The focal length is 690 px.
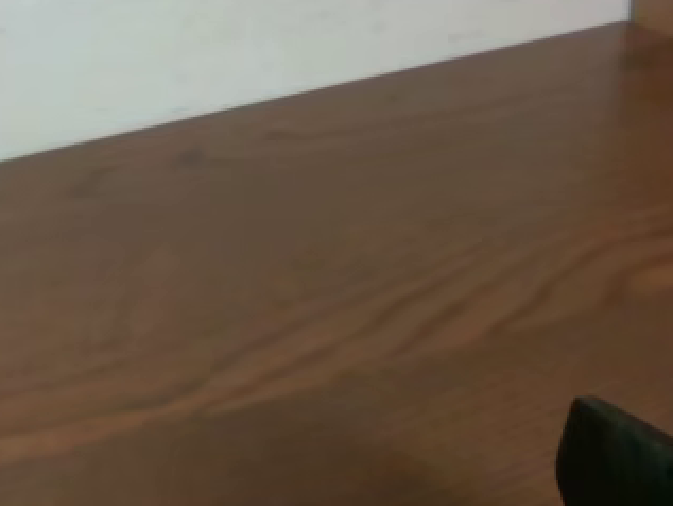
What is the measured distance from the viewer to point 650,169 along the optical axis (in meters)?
0.48

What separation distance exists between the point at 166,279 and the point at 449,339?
0.16m

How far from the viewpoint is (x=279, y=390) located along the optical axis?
32.9 cm

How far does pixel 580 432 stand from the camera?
10.1cm

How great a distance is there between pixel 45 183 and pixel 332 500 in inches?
14.28

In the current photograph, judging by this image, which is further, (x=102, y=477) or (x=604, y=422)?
(x=102, y=477)

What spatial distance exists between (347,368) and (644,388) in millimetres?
125

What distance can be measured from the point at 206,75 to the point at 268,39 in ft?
0.20

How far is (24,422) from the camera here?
0.32 metres

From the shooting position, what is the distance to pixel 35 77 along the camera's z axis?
0.53 metres

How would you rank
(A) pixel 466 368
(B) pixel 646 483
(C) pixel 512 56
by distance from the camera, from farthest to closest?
(C) pixel 512 56, (A) pixel 466 368, (B) pixel 646 483

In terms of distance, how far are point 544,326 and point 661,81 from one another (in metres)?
0.33

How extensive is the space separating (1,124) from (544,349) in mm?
452

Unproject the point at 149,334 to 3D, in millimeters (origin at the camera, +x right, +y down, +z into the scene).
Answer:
(-101, 45, 365)

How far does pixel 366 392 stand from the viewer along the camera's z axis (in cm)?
32.7

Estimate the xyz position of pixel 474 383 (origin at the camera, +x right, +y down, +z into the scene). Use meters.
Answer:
(0.059, 0.058, 0.329)

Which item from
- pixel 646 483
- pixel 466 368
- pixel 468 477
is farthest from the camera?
pixel 466 368

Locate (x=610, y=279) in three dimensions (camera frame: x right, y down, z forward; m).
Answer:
(0.138, 0.013, 0.388)

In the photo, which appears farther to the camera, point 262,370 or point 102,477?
point 262,370

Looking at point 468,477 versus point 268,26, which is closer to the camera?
point 468,477

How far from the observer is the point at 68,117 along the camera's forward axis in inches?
22.11

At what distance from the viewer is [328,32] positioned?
0.61 m

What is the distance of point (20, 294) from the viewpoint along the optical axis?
0.40 metres
